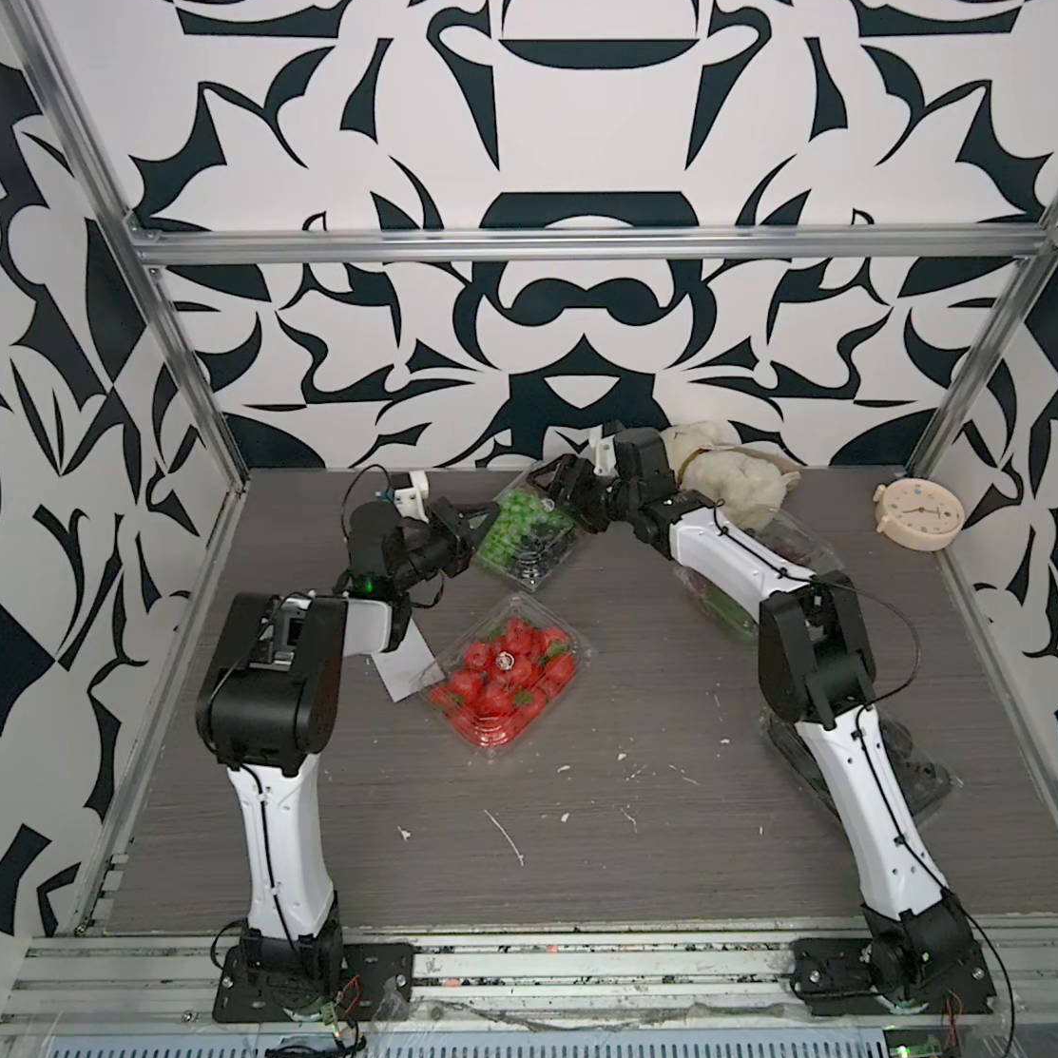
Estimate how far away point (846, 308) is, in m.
1.044
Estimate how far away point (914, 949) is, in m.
0.653
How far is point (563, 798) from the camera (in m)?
0.881
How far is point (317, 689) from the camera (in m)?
0.560
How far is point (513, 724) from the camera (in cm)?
87.2
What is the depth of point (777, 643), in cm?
65.2
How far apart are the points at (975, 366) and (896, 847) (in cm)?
76.2
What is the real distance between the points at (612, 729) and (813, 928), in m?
0.314
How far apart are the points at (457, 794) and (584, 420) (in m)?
0.617
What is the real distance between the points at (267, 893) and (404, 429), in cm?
76.6
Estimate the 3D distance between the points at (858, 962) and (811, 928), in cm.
5.8
